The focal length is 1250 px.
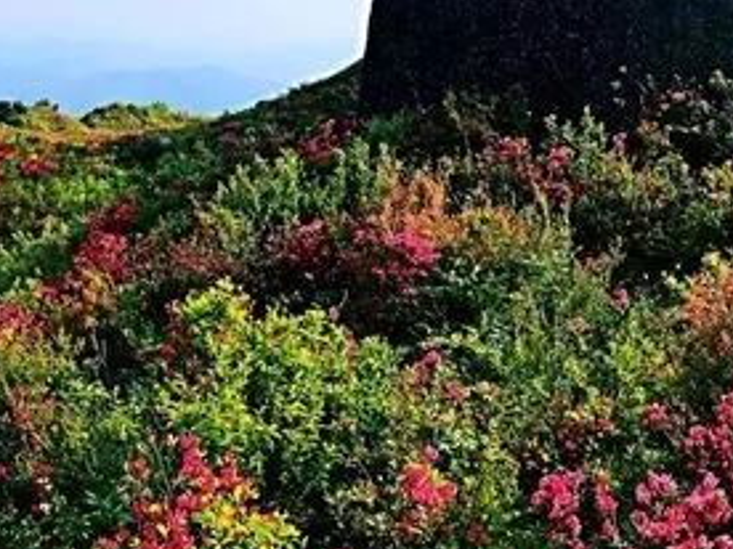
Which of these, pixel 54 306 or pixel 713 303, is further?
pixel 54 306

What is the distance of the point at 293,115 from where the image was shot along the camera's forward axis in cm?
2459

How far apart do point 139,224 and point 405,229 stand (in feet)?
18.5

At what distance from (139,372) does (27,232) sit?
40.4 ft

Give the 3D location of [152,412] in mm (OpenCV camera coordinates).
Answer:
(-1464, 952, 8521)

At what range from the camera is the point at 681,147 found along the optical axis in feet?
47.7

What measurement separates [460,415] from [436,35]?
32.6 ft

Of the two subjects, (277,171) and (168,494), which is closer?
(168,494)

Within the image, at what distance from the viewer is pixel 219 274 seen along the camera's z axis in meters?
11.5

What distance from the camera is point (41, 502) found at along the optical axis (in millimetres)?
7899

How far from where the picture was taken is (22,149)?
2640 cm

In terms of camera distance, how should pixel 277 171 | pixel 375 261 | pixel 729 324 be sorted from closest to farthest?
pixel 729 324, pixel 375 261, pixel 277 171

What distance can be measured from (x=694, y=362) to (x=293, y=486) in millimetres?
2810

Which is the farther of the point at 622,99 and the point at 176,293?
the point at 622,99

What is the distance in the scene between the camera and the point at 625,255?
477 inches

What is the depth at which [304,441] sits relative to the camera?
7920 millimetres

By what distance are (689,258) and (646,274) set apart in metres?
0.50

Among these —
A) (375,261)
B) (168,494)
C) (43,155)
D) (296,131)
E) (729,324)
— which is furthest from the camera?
(43,155)

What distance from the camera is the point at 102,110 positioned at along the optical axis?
46.2 m

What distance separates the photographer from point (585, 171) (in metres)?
13.3

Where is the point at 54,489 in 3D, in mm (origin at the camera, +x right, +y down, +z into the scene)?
(-2013, 1402, 7970)

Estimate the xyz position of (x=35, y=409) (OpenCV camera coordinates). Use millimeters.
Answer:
(-2351, 980, 8739)

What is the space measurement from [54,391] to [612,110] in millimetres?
8451
